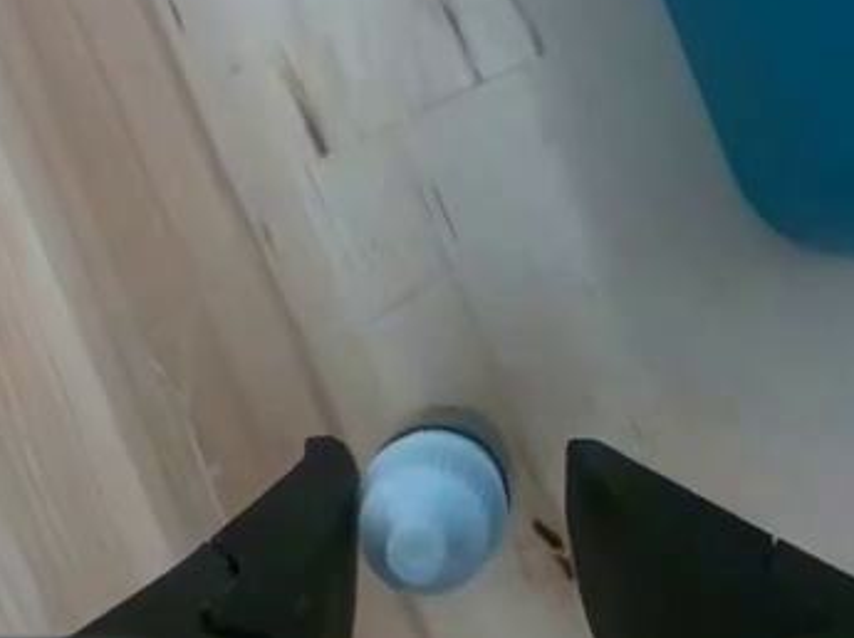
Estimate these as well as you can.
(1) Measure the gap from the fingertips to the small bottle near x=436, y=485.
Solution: About 1 inch straight-line.
